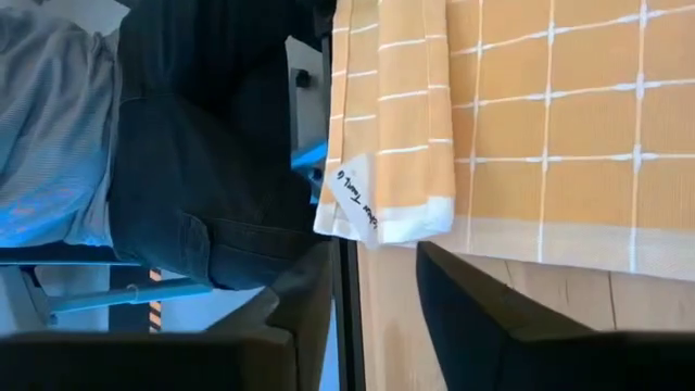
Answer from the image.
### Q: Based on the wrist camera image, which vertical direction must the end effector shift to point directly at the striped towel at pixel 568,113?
up

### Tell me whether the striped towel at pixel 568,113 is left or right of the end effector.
right

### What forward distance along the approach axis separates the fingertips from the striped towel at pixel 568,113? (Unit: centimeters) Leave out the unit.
7.6

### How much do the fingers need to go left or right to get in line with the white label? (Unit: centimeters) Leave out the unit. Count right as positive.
-0.9

